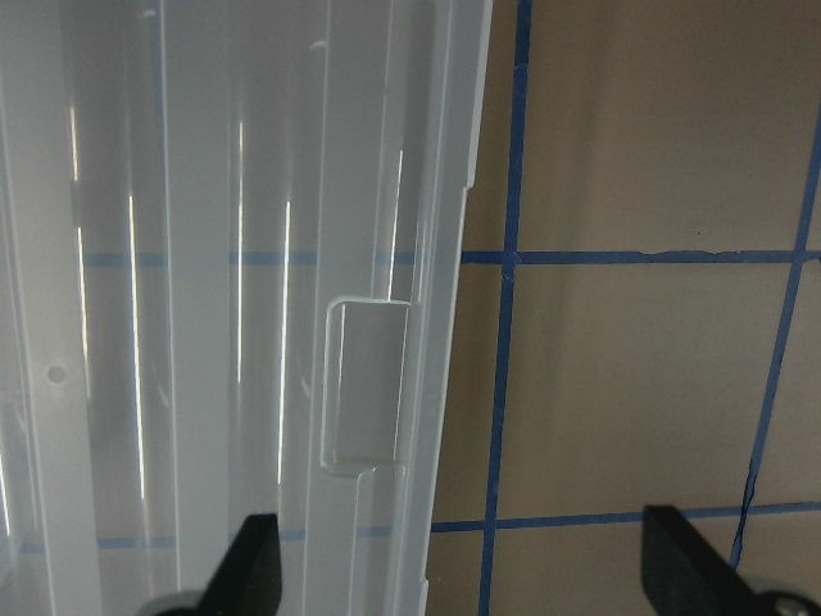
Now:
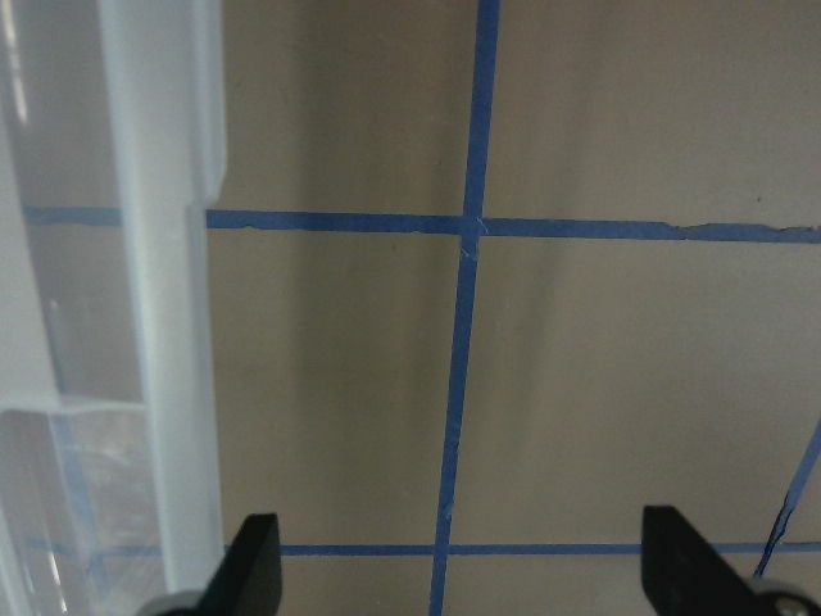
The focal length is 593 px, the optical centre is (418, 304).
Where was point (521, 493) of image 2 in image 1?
[550, 469]
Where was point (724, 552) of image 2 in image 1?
[709, 517]
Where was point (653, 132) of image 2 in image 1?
[626, 191]
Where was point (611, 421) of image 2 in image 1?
[614, 404]
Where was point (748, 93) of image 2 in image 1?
[683, 164]
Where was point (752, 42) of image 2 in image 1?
[682, 133]
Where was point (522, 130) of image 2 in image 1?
[541, 192]
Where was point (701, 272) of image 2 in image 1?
[666, 286]
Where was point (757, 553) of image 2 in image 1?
[735, 516]
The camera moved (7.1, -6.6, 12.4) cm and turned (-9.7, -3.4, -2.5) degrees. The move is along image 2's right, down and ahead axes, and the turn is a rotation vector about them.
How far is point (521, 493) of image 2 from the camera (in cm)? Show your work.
In image 1: (550, 469)
Lens distortion: small
Without the rotation = (550, 469) rotated by (9.7, 3.4, 2.5) degrees = (577, 373)
Disparity in y = 373 - 493 = -120 px
Pixels from centre = 373 - 304 = 69 px
Depth = (focal length * move down - pixels from centre * move ahead) / disparity = (593 * (-6.6) - 69 * 12.4) / (-120) = (-3913.8 - 855.6) / (-120) = -4769.4 / (-120) = 39.7 cm
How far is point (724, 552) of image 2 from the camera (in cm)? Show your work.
In image 1: (709, 517)
Lens distortion: small
Without the rotation = (709, 517) rotated by (9.7, 3.4, 2.5) degrees = (732, 427)
Disparity in y = 427 - 552 = -125 px
Pixels from centre = 427 - 304 = 123 px
Depth = (focal length * move down - pixels from centre * move ahead) / disparity = (593 * (-6.6) - 123 * 12.4) / (-125) = (-3913.8 - 1525.2) / (-125) = -5439 / (-125) = 43.5 cm
